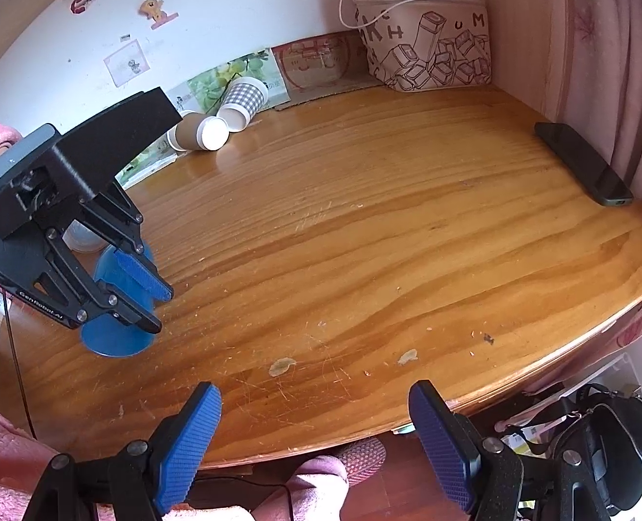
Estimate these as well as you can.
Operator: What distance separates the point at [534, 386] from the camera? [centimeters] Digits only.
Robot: 60.4
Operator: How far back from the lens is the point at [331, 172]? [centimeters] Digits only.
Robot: 30.2
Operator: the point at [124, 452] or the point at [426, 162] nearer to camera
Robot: point at [124, 452]
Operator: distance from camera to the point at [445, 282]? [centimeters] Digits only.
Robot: 19.6
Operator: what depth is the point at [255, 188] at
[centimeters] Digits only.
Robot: 31.8
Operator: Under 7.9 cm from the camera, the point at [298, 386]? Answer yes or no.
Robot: No.
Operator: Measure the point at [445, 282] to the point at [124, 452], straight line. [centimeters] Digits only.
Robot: 20.3
